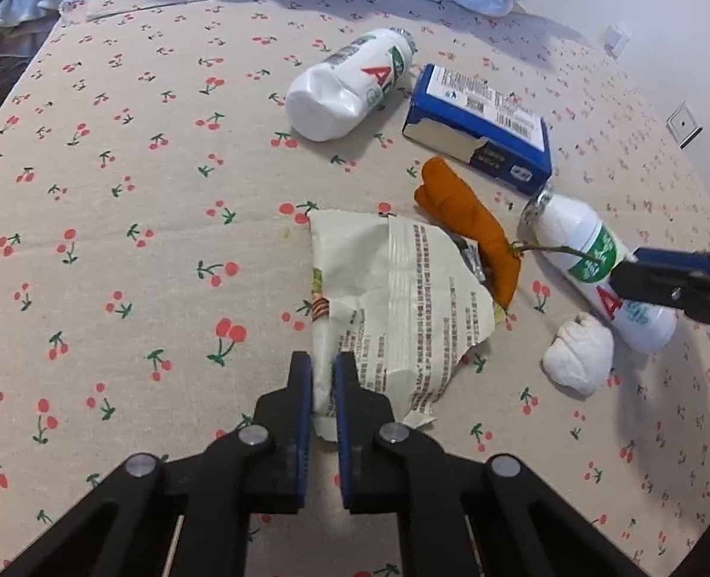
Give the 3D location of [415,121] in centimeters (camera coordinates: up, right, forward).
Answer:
(9.2, 3.5, 18.5)

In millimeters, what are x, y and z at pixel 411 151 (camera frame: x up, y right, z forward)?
(76, 32, 192)

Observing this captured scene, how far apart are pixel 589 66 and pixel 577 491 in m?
0.504

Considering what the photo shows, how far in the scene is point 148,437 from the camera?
10.8 centimetres

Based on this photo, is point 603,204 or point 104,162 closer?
point 104,162

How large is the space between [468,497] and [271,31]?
29.8 centimetres

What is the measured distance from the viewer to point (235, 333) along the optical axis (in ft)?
0.433

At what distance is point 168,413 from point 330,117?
0.145m

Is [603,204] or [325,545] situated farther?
[603,204]

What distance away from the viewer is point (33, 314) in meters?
0.111

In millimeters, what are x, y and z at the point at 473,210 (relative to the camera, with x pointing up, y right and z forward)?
(35, 55, 157)

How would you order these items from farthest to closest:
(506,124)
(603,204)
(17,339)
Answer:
(603,204) → (506,124) → (17,339)

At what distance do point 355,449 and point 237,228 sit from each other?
108 mm

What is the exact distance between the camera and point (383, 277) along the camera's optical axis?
144 mm

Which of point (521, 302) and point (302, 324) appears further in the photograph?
point (521, 302)

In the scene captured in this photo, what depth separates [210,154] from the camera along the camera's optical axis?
0.162 m

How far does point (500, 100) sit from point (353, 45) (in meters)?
0.099

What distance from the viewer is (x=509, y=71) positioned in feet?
0.882

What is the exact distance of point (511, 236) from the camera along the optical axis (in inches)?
7.25

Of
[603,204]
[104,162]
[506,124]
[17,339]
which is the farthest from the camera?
[603,204]

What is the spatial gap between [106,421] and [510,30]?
502 millimetres

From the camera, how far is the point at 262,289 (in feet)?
0.464

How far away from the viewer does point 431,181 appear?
161mm
